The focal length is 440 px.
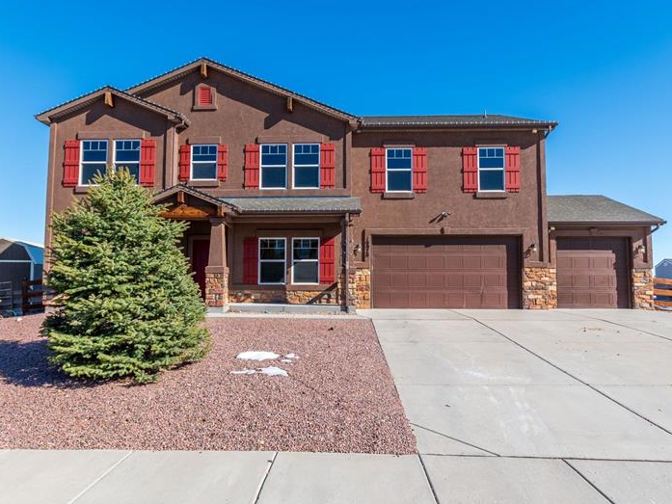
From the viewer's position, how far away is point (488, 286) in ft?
49.3

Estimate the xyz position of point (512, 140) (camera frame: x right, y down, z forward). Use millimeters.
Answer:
(6026, -3861, 15218)

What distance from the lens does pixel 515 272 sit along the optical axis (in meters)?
15.1

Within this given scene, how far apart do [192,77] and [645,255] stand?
16.8 m

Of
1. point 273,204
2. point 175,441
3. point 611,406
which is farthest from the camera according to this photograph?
point 273,204

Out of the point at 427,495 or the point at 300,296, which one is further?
the point at 300,296

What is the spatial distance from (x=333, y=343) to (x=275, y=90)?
32.2ft

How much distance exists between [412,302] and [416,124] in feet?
19.7

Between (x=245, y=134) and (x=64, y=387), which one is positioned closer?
(x=64, y=387)

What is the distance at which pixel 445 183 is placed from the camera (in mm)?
15201

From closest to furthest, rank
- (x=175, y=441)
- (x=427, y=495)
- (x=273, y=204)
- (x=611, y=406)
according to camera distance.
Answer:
(x=427, y=495)
(x=175, y=441)
(x=611, y=406)
(x=273, y=204)

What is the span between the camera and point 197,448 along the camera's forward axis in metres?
4.17

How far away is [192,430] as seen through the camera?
14.9 feet

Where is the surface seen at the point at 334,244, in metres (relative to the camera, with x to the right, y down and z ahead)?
(-0.09, -0.28, 14.56)

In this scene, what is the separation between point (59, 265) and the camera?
586cm

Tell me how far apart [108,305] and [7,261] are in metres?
14.6

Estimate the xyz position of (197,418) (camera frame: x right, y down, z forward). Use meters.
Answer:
(-1.55, 1.84, 4.85)

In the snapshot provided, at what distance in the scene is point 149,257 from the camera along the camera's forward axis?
20.8ft

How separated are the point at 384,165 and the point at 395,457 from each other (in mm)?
12221

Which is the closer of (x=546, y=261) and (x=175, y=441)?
(x=175, y=441)

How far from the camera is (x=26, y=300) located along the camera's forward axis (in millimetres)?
14415

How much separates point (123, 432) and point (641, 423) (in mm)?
5556

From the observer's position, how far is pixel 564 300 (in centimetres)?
1557
